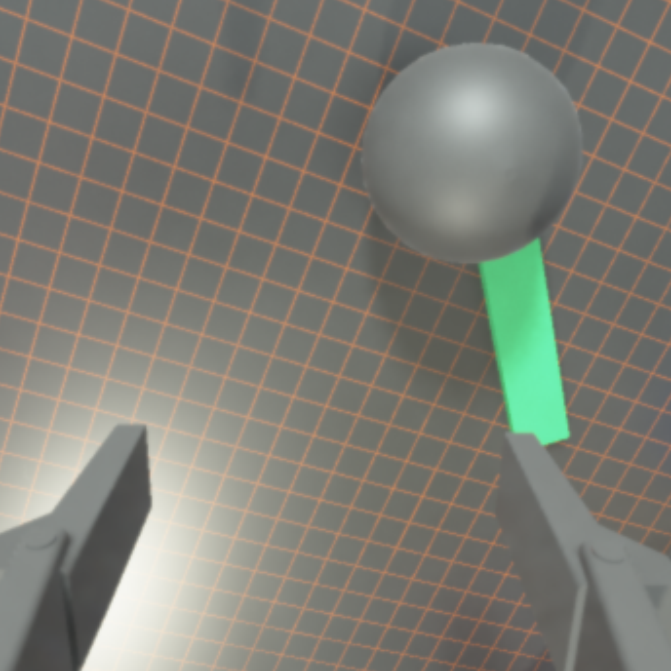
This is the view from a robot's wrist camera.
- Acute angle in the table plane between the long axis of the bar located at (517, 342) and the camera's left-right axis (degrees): 75 deg
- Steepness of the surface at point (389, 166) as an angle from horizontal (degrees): 62 deg
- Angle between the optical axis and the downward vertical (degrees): 25 deg
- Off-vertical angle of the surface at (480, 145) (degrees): 69 deg
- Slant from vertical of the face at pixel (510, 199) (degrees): 79 deg
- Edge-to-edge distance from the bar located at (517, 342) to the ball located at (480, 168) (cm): 1.2 centimetres
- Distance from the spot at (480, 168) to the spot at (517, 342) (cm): 9.3 centimetres
